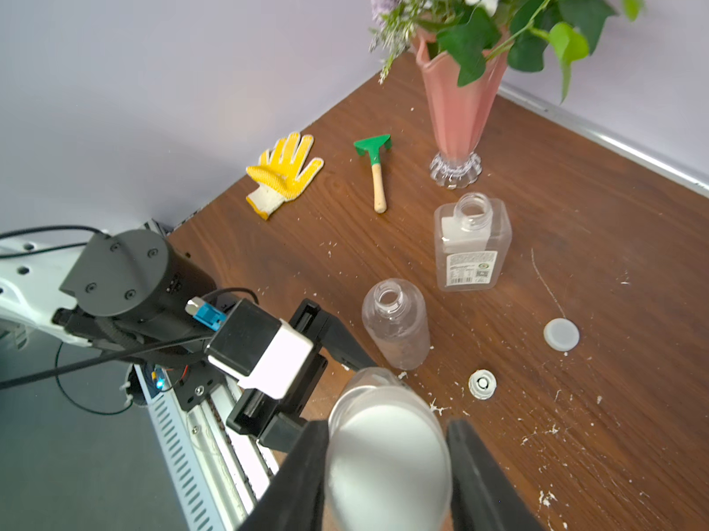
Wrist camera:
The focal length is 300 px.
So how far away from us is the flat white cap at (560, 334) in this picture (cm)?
38.4 cm.
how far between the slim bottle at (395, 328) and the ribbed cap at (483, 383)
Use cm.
16.1 cm.
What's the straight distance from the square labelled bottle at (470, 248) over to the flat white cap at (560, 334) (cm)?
17.7 cm.
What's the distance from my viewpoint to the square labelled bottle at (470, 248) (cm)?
35.0 cm.
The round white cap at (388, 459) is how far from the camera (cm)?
7.8 cm.
